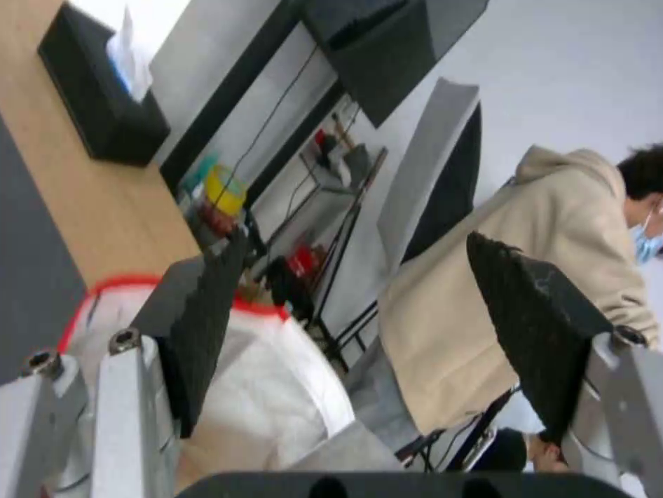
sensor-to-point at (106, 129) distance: 58 centimeters
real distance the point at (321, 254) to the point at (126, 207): 206 centimeters
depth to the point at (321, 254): 264 centimeters
